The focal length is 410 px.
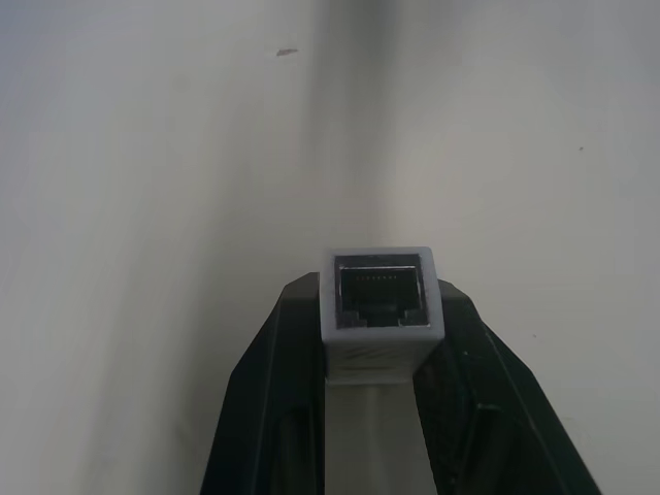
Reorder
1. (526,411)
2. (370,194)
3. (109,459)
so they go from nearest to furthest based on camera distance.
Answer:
(526,411) < (109,459) < (370,194)

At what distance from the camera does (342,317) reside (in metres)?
0.07

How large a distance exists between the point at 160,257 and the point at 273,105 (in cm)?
5.9

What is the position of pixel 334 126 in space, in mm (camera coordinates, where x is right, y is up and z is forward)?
(2, 38, 125)

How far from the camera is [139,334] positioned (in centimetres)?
10.1

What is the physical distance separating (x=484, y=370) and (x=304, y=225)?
6.3cm

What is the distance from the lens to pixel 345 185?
117 mm

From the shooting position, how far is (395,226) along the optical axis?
0.373ft

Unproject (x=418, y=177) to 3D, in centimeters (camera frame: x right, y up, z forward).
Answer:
(2.6, 2.1, 11.9)

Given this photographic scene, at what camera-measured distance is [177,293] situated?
105mm

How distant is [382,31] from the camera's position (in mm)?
138

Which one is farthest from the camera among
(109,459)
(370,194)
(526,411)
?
(370,194)

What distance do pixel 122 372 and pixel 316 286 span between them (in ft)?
0.18

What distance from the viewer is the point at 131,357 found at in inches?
3.88

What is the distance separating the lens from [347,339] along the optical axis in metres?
0.07

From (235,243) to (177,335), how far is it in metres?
0.03

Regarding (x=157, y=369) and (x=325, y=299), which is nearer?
(x=325, y=299)

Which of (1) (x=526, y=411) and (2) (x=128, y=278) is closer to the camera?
(1) (x=526, y=411)

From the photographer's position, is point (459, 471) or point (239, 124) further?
point (239, 124)

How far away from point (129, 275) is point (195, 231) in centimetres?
2.1

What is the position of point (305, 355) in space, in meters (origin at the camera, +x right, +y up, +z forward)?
(-0.004, -0.017, 0.066)

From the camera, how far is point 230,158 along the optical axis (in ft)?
0.40
